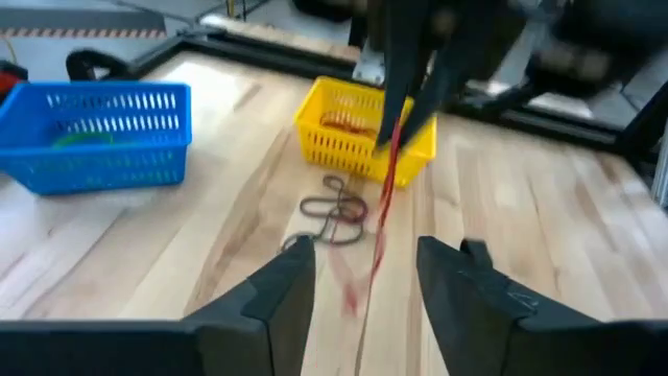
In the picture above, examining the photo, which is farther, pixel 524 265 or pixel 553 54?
pixel 524 265

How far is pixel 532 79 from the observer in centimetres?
19.3

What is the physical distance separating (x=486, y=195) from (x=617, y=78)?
24.7cm

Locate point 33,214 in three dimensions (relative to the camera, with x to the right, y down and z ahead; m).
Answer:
(-0.257, 0.020, 0.284)

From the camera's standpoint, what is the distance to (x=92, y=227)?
0.28 meters

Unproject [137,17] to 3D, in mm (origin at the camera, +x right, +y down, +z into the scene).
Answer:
(-1591, -1385, 2664)

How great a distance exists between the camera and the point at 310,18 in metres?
0.21

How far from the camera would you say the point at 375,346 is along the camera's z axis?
0.818 feet

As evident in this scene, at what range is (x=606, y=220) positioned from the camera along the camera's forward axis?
40.1cm

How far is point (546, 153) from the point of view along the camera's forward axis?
0.49 meters

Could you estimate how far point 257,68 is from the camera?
0.54m

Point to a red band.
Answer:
(384,198)

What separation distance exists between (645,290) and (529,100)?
283 millimetres

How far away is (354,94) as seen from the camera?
0.43 m

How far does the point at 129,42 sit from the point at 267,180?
8.584 feet

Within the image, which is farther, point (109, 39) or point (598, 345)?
point (109, 39)

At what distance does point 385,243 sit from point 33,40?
289.3 centimetres

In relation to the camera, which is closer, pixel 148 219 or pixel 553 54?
pixel 553 54
